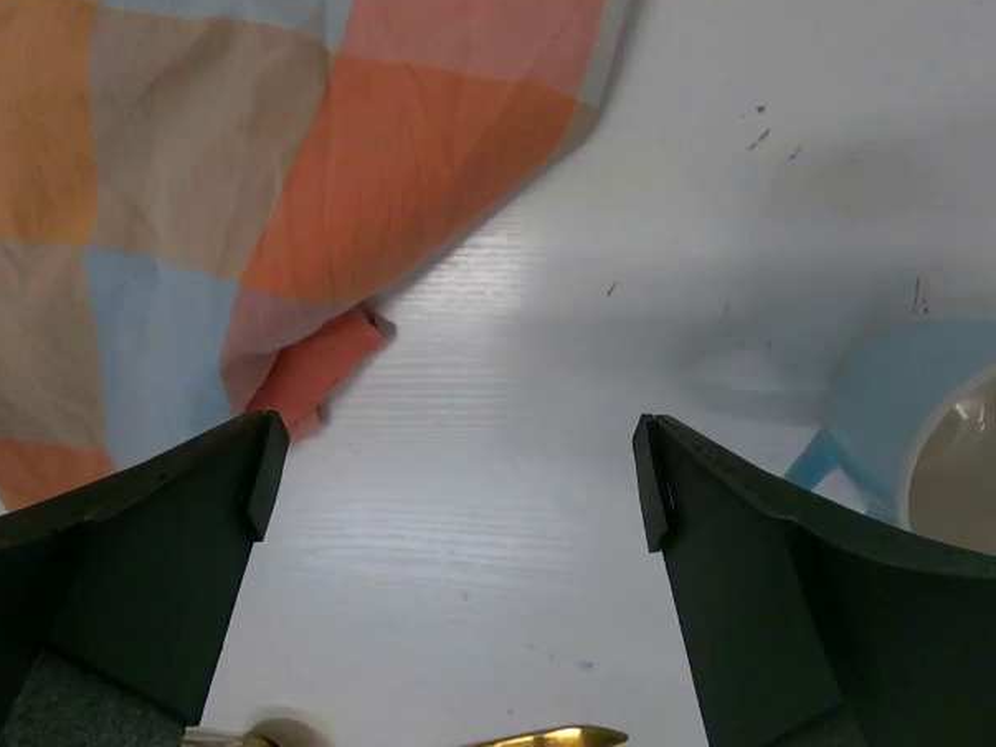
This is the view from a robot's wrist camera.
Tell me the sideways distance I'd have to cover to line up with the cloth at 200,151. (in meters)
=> 0.111m left
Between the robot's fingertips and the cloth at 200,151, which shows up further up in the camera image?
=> the cloth at 200,151
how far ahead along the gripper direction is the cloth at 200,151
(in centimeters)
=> 15.0cm
